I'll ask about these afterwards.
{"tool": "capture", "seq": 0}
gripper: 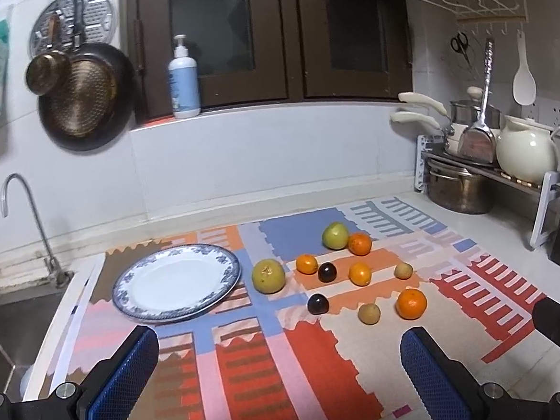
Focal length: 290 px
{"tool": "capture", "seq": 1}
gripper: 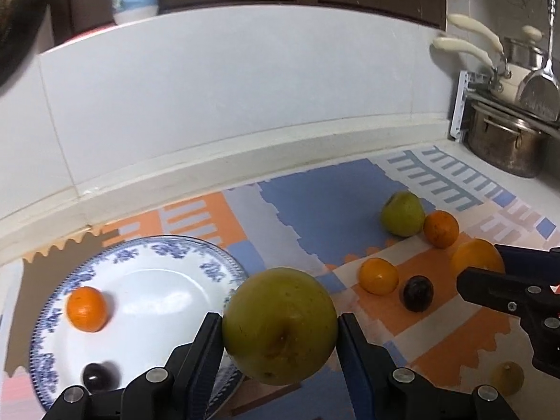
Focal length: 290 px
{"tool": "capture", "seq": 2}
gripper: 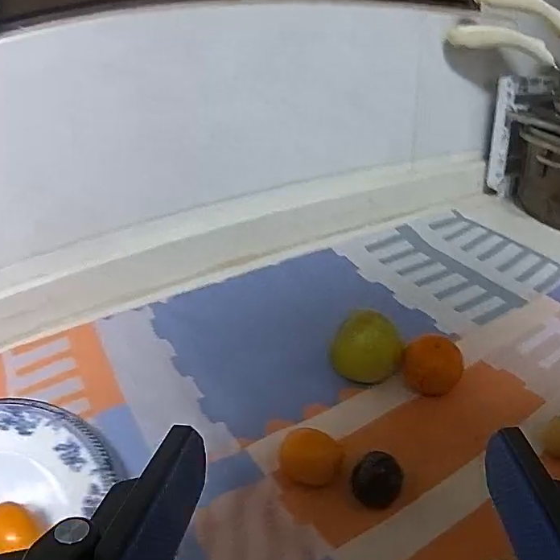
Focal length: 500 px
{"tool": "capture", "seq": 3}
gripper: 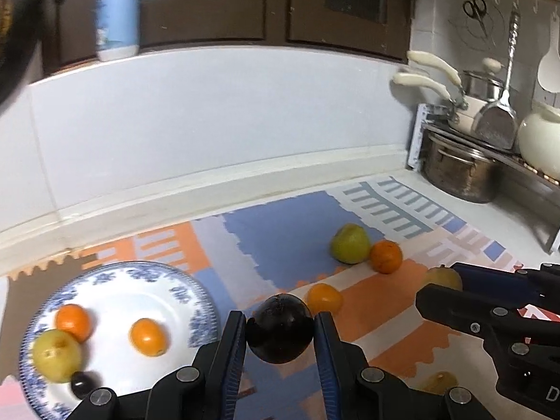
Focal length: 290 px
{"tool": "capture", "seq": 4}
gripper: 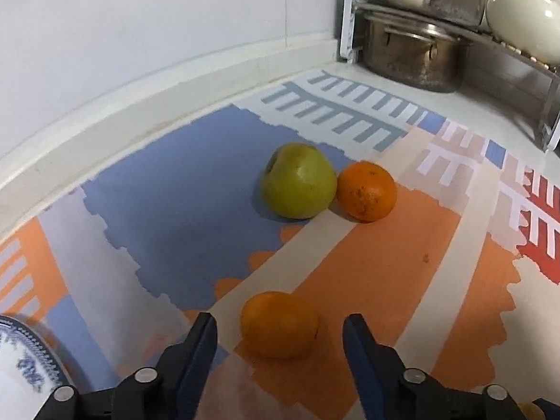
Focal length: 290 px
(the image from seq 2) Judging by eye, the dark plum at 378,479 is 24.1 cm from the camera.
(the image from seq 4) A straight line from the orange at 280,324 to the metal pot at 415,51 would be 44.6 cm long.
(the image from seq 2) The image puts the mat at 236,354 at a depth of 35.3 cm.
